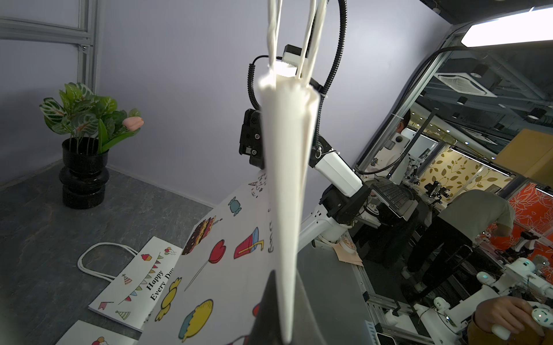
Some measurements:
Which side border of the image, left or right, has more space between it and the bag at pixel (x=125, y=302)? Answer: right
Is there more horizontal room between the black vase and the right edge of the photo than between it and the left edge? Answer: yes
